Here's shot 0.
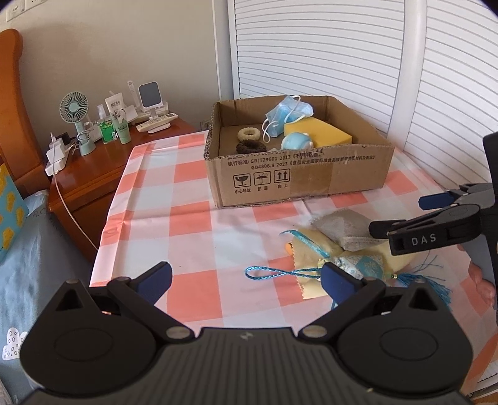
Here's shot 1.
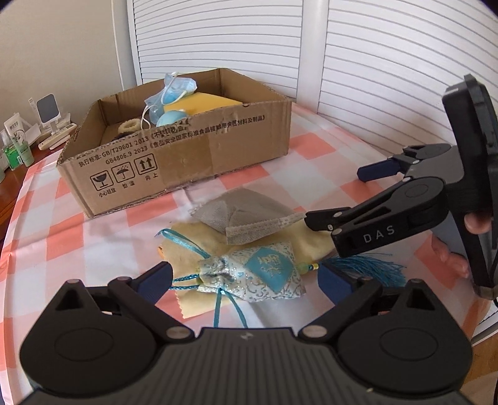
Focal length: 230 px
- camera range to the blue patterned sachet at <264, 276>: 5.8 inches
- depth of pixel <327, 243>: 7.5 inches
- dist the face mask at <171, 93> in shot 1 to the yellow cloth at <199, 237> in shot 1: 10.3 inches
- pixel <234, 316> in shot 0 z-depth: 8.0 inches
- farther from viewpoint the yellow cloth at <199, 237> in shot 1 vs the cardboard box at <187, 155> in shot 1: the cardboard box
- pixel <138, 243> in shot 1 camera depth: 7.8 inches
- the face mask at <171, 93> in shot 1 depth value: 12.7 inches
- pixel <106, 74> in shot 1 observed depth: 27.7 inches
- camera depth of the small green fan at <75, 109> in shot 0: 20.5 inches
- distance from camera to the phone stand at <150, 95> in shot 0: 24.3 inches
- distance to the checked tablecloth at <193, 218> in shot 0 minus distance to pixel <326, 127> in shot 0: -2.5 inches
